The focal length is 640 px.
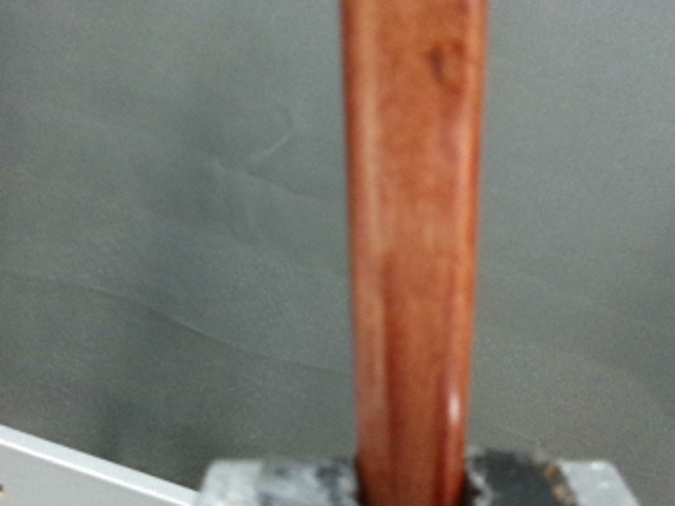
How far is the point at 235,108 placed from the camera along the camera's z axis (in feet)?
1.53

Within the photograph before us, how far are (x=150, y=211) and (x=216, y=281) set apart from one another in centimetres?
7.2

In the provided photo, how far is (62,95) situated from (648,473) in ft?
1.79

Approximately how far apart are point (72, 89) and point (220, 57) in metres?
0.11

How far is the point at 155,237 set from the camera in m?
0.50

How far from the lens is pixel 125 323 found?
0.52 meters

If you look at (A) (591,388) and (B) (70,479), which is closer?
(B) (70,479)

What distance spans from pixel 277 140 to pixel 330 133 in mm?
39

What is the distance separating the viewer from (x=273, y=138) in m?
0.47

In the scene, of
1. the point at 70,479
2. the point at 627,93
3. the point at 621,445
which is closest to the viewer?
the point at 70,479

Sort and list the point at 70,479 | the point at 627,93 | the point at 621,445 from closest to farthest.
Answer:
the point at 70,479 < the point at 627,93 < the point at 621,445

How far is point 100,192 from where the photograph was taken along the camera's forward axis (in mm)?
492

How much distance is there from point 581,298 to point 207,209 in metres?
0.29

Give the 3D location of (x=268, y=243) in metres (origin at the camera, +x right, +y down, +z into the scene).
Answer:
(-0.061, -0.006, 0.492)

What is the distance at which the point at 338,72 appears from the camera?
0.45 metres

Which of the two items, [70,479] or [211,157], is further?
[211,157]

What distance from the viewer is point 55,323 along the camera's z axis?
52.6 cm

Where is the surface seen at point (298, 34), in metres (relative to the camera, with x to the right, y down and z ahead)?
(-0.035, -0.150, 0.448)

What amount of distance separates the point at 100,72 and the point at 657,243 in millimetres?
425

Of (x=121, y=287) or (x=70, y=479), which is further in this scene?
(x=121, y=287)

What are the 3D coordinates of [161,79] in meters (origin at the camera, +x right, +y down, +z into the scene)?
(-0.134, -0.124, 0.464)

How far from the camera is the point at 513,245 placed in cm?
48.8

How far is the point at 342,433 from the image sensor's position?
1.759 ft
